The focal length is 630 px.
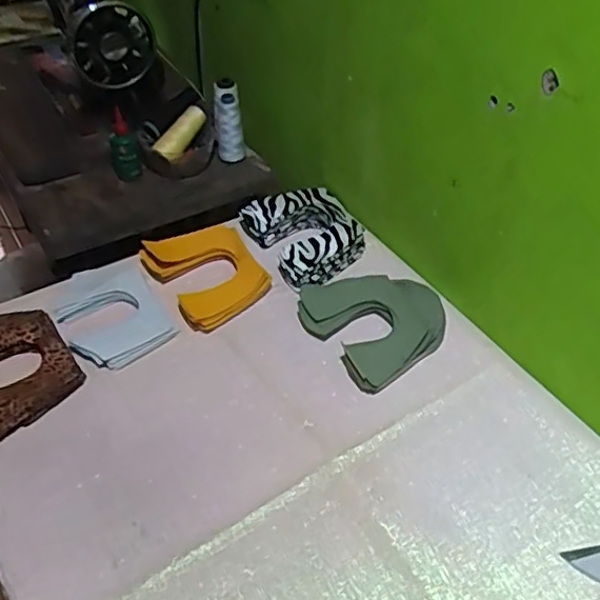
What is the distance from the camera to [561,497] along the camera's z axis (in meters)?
0.65

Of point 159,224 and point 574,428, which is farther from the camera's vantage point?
point 159,224

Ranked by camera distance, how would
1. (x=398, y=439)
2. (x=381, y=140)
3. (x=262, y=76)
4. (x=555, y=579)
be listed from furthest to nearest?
(x=262, y=76) → (x=381, y=140) → (x=398, y=439) → (x=555, y=579)

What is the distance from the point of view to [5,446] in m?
0.70

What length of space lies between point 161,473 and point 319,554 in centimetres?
19.1

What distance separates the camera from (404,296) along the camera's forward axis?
84.2 cm

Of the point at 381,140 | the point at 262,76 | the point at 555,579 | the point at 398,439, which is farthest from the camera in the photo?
the point at 262,76

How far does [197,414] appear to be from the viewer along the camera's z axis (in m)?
0.72

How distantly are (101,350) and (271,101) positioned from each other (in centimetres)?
55.2

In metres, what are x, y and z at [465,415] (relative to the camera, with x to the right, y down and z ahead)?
(0.194, 0.135, 0.725)

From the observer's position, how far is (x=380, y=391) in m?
0.75

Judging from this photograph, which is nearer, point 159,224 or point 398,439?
point 398,439

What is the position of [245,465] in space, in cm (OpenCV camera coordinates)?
(-5.8, 17.9, 68.3)

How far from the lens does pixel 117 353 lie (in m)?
0.78

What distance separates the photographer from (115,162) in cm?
106.3

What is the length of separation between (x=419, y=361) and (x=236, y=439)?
244 mm

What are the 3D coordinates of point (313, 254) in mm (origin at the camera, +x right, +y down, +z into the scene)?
(19, -64, 874)

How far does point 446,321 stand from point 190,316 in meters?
0.33

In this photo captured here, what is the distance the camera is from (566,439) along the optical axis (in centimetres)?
70.2

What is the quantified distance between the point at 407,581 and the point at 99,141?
2.755ft

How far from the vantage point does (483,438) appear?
70.5 centimetres

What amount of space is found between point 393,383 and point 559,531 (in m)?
0.24

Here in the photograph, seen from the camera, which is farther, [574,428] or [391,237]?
[391,237]
